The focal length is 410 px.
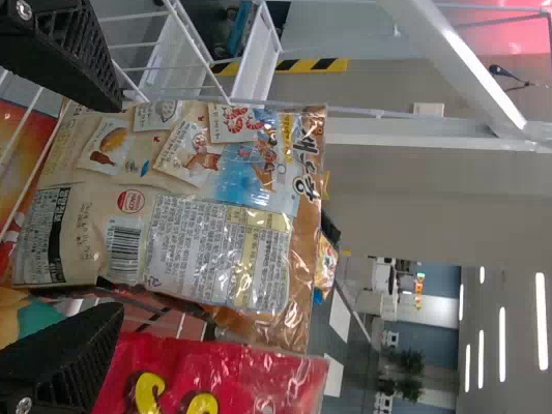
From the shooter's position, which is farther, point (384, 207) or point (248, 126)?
point (384, 207)

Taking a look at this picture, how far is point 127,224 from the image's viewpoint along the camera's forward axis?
0.780 feet

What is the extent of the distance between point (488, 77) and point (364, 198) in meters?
1.403

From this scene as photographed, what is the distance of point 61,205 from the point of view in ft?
0.834

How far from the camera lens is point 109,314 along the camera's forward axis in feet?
0.508

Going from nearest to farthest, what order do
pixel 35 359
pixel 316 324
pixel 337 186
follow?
pixel 35 359, pixel 337 186, pixel 316 324

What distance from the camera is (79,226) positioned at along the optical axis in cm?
24.4

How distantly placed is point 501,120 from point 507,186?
134.4 cm

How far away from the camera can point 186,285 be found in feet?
0.772

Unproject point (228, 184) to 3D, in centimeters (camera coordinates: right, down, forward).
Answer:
(-2.9, -1.4, 25.1)

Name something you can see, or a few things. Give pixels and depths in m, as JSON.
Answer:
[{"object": "beige bag", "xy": [183, 209], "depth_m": 0.243}]

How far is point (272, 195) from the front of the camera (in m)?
0.257

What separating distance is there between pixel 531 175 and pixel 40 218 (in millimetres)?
1558

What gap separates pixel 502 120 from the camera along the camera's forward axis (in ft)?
0.846

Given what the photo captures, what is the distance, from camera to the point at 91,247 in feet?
0.785

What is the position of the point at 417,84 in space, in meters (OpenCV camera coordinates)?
(0.591, -0.514, 1.688)

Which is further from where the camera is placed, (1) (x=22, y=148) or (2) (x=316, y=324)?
(2) (x=316, y=324)

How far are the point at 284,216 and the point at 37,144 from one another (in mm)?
191
